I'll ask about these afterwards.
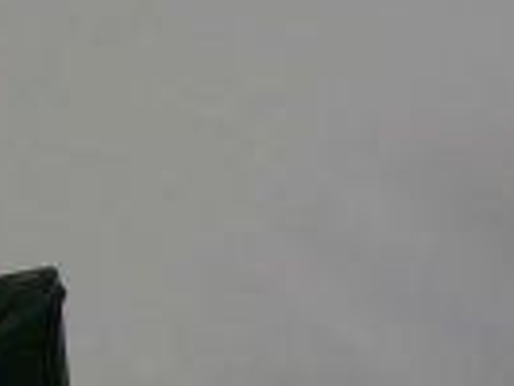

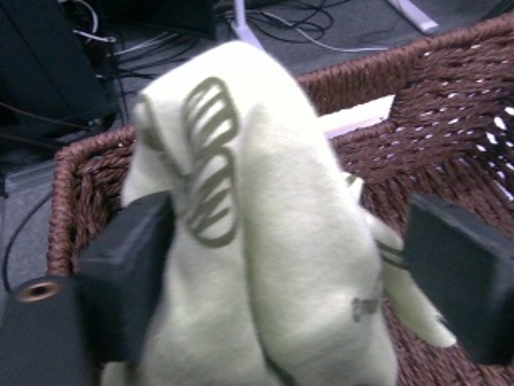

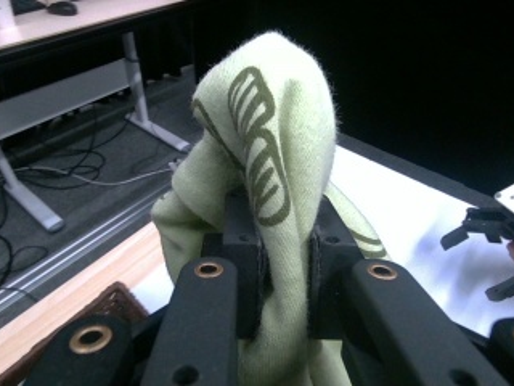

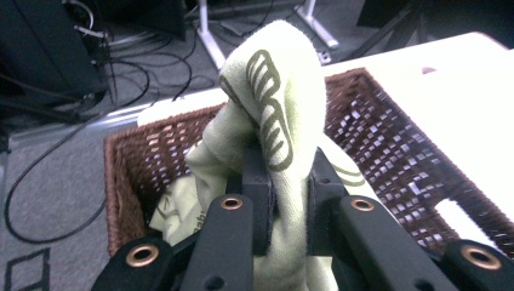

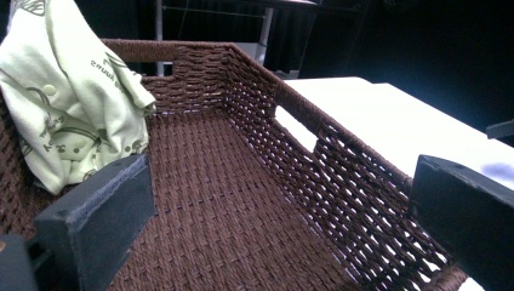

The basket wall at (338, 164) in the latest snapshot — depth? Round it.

approximately 0.25m

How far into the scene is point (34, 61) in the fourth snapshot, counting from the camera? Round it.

approximately 0.97m

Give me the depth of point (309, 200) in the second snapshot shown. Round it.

approximately 0.08m

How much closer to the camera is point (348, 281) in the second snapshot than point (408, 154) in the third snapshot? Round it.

1.32m

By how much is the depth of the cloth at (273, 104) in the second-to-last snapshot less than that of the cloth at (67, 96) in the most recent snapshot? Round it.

0.16m

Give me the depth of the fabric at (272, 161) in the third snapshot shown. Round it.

approximately 0.08m

